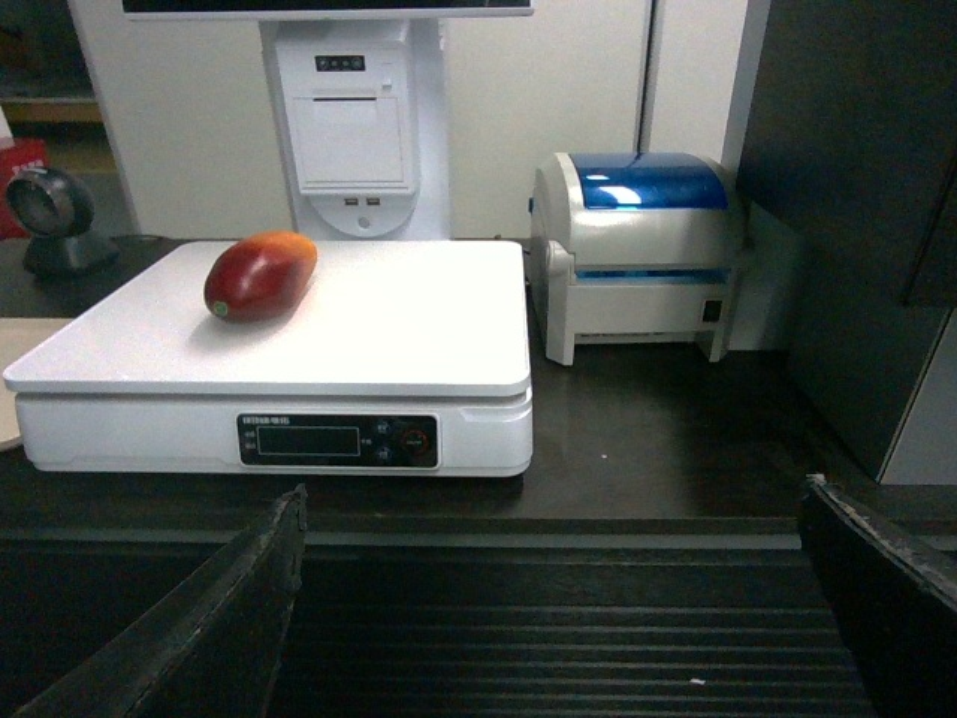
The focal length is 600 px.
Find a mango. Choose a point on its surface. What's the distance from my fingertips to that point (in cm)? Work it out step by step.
Where the fingertips would meet: at (542, 509), depth ≈ 10.1 cm
Mango: at (260, 274), depth ≈ 42.3 cm
Ahead = object depth − fingertip depth = 42.3 − 10.1 = 32.2 cm
Right of the fingertips ≈ -16.9 cm
Down from the fingertips ≈ -9.2 cm
Straight-line distance = √(ahead² + right² + down²) = √(32.2² + (-16.9)² + (-9.2)²) = 37.5 cm
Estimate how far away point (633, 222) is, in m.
0.507
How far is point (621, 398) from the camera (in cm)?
52.5
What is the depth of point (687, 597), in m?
0.434
